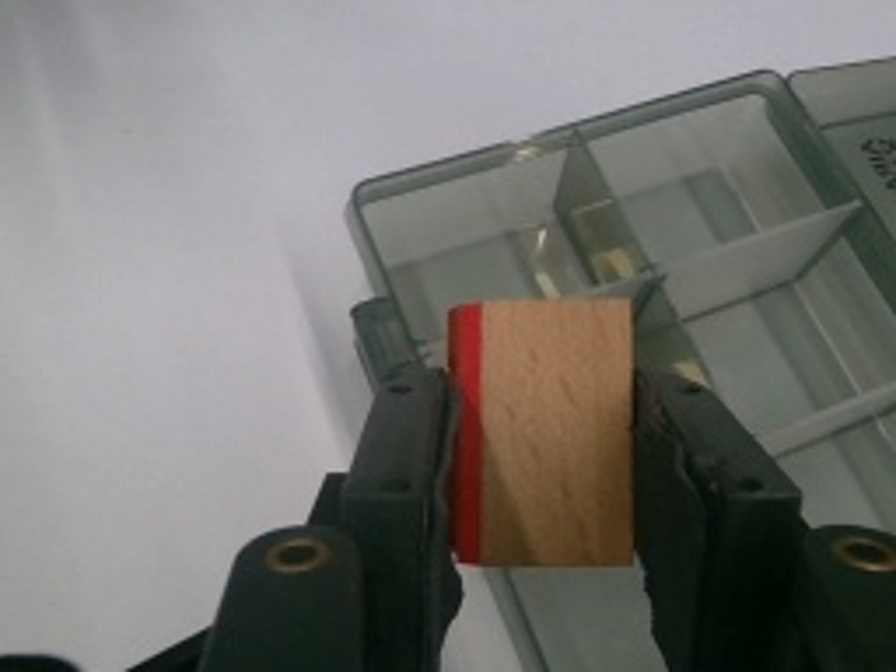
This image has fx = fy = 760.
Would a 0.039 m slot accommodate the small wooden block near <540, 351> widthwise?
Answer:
yes
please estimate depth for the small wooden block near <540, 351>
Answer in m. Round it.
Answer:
0.09
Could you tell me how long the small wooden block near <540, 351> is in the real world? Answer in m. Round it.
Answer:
0.03
